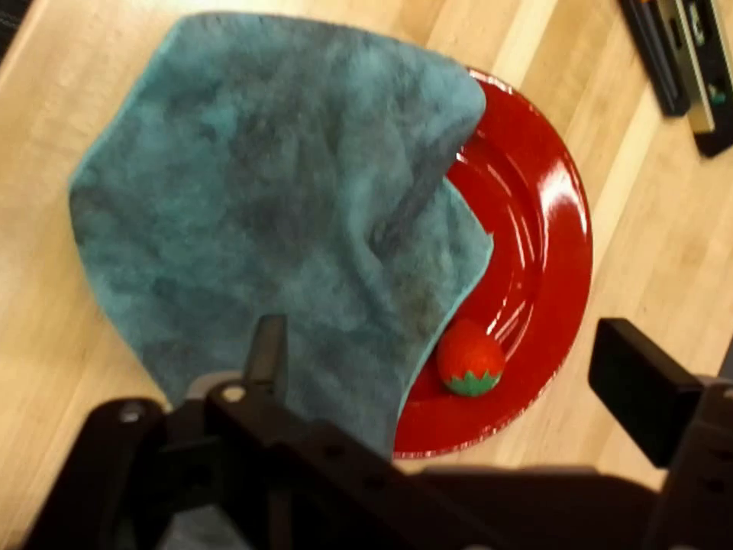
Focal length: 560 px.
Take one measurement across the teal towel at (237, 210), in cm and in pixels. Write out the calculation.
Physical span ~ 26.0 cm
Opposite edges: (75, 173), (484, 267)
Span in pixels = sqrt((484 - 75)**2 + (267 - 173)**2) = 420 px
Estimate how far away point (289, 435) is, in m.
0.094
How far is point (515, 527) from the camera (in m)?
0.083
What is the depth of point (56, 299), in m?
0.308
